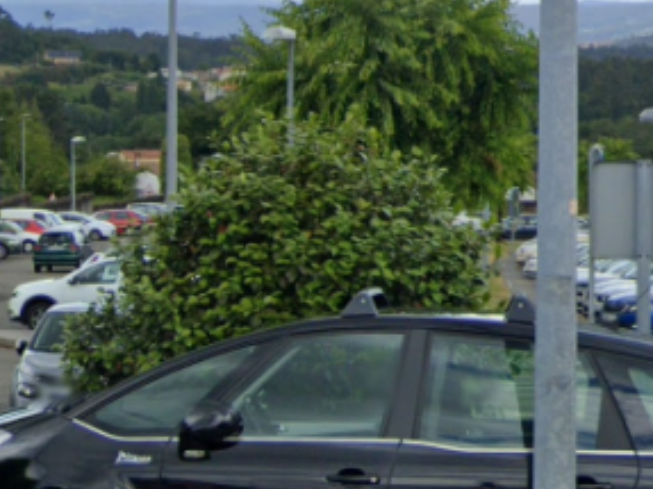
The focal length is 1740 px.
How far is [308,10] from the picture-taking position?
3031cm

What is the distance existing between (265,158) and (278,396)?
10.5 ft

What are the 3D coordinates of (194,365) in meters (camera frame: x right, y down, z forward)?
(-0.63, 0.57, 8.25)

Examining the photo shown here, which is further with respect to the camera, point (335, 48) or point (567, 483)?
point (335, 48)

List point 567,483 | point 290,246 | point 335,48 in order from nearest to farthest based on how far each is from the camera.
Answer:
point 567,483
point 290,246
point 335,48

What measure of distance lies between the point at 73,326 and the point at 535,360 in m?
4.94

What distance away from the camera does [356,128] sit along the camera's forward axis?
11378 millimetres

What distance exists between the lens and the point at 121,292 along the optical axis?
1145 centimetres

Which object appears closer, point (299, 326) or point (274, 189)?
point (299, 326)

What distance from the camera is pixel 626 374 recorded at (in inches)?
309

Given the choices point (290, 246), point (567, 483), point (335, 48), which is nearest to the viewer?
point (567, 483)

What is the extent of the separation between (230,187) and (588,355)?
3.57 meters

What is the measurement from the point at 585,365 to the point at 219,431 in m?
1.67

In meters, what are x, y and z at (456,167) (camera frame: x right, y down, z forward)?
(2.30, -1.37, 31.02)

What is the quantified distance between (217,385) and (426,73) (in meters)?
22.2

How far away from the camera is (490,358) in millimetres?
7971

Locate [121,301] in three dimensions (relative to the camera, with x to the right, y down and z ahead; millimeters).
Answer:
(-1347, 374, 11419)

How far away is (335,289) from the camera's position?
34.5ft

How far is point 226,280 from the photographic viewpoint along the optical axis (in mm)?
10768

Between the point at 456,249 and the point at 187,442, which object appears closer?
the point at 187,442

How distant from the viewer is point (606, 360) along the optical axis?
7.87 m

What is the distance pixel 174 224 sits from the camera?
1109 centimetres

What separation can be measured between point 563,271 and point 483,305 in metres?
3.70
